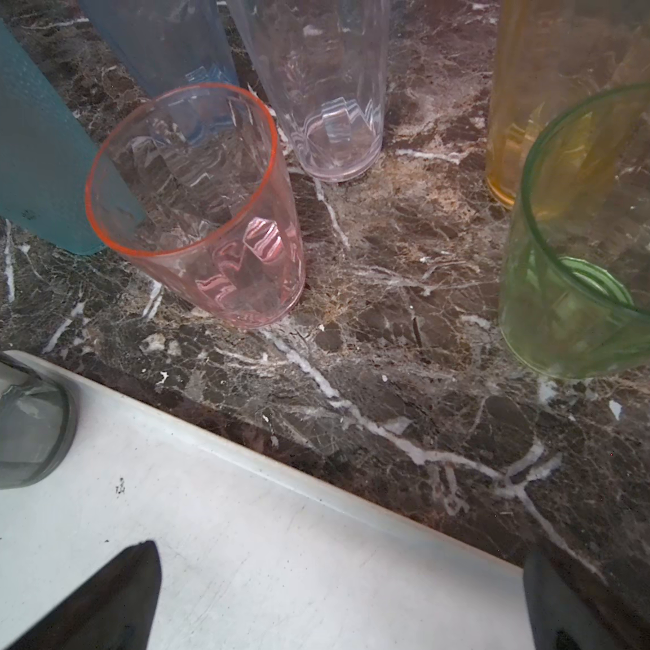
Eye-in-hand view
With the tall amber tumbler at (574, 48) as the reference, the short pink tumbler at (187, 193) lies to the left in the picture.
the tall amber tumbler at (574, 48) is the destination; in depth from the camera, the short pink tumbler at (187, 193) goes closer
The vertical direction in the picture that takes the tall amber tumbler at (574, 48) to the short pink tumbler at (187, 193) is down.
